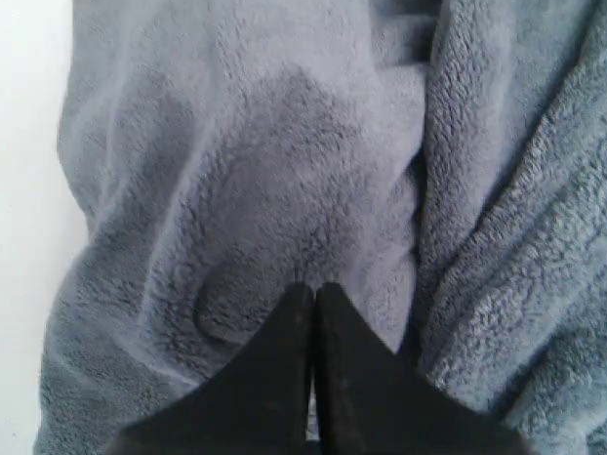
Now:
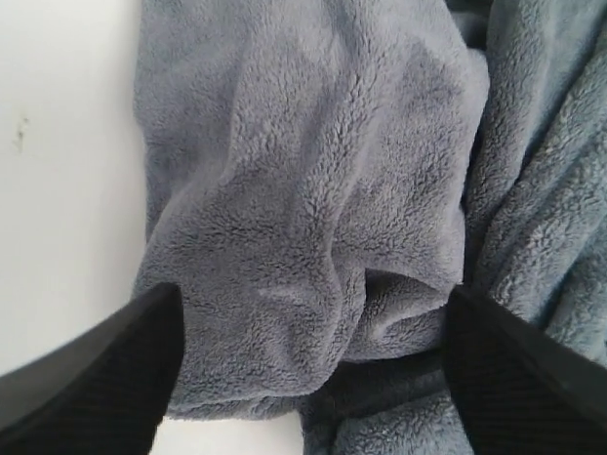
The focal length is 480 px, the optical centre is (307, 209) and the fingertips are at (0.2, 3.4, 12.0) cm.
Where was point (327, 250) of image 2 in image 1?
[184, 333]
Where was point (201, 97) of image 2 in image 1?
[92, 143]
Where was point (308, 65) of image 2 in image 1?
[175, 107]
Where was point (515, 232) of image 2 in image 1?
[462, 300]
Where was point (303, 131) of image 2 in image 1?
[167, 187]
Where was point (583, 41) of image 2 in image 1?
[564, 43]
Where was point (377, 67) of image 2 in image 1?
[235, 110]
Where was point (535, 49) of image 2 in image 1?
[474, 65]
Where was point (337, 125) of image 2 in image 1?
[187, 183]
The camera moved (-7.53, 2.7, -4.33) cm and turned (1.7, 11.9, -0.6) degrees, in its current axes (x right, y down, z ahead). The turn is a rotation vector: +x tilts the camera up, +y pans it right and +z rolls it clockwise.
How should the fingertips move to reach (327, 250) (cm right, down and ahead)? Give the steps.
In image 1: (184, 333)
Lens distortion: small
With the camera's turn undone = (184, 333) rotated by (-1.7, -11.9, 0.6) degrees = (67, 357)
Shift in x = 67 - 327 = -260 px
Pixels from centre = 67 - 307 = -240 px
Depth = (focal length · move right - pixels from centre · move ahead) / shift = (480 · (-7.53) - (-240) · (-4.33)) / (-260) = (-3614.4 - 1039.2) / (-260) = -4653.6 / (-260) = 17.9 cm
Right of the camera = (x - centre x) · depth / focal length = (327 - 307) · 17.9 / 480 = 0.7 cm
Down from the camera = (y - centre y) · depth / focal length = (250 - 209) · 17.9 / 480 = 1.5 cm
From the fingertips = (right, down, depth) - fingertips = (0.7, 1.5, 17.9) - (0.2, 3.4, 12.0) = (0.5, -1.9, 5.9) cm
If I closed now, would that point be between the fingertips? no
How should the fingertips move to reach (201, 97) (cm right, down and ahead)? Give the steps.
In image 1: (92, 143)
Lens distortion: small
With the camera's turn undone = (92, 143) rotated by (-1.7, -11.9, 0.6) degrees = (-40, 147)
Shift in x = -40 - 201 = -241 px
Pixels from centre = -40 - 307 = -347 px
Depth = (focal length · move right - pixels from centre · move ahead) / shift = (480 · (-7.53) - (-347) · (-4.33)) / (-241) = (-3614.4 - 1502.51) / (-241) = -5116.91 / (-241) = 21.2 cm
Right of the camera = (x - centre x) · depth / focal length = (201 - 307) · 21.2 / 480 = -4.7 cm
Down from the camera = (y - centre y) · depth / focal length = (97 - 209) · 21.2 / 480 = -4.9 cm
From the fingertips = (right, down, depth) - fingertips = (-4.7, -4.9, 21.2) - (0.2, 3.4, 12.0) = (-4.9, -8.3, 9.2) cm
If I closed now, would that point be between the fingertips? no
